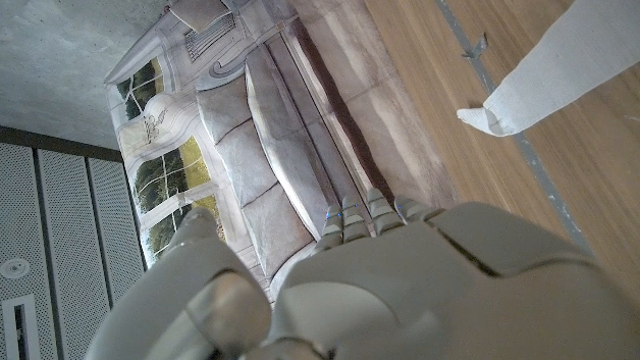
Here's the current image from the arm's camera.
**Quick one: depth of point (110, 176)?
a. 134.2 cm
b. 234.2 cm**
a.

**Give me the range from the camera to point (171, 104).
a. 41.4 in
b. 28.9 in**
b.

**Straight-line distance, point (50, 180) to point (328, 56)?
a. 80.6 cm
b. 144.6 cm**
b.

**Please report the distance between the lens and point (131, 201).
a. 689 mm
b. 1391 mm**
b.

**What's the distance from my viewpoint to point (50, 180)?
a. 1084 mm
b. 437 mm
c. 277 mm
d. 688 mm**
a.

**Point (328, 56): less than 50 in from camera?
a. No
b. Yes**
b.

